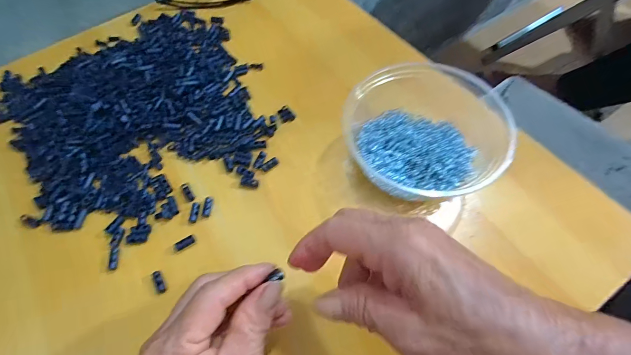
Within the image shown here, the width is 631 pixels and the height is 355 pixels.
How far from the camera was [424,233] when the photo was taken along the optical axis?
17.5 centimetres

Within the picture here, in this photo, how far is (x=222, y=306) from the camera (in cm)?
18.9

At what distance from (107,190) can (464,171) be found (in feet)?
1.09

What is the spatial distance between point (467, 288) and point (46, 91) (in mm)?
471

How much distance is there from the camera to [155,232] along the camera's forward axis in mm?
297

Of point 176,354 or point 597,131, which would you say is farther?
point 597,131

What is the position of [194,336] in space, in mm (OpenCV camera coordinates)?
(-66, 87, 177)

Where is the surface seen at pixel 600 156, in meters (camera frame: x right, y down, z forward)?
(0.519, -0.040, 0.640)

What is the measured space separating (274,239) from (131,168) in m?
0.17

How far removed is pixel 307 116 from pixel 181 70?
0.16 m

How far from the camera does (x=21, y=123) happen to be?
0.35 m

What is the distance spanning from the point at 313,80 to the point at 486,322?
12.04 inches

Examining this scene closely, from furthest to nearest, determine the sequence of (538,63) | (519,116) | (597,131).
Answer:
1. (538,63)
2. (519,116)
3. (597,131)

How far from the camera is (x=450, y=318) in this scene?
15.4 cm

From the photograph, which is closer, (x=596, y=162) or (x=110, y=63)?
(x=110, y=63)

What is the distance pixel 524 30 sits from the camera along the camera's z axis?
1.04 meters

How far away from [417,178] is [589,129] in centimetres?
54.2

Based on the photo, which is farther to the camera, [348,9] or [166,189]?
[348,9]

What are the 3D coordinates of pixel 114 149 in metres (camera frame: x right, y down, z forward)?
(-0.210, -0.029, 0.330)

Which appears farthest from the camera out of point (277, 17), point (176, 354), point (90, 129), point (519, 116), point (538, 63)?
point (538, 63)

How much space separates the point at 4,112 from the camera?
36.1 centimetres

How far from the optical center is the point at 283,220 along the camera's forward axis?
30.2 centimetres

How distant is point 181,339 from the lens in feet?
0.57
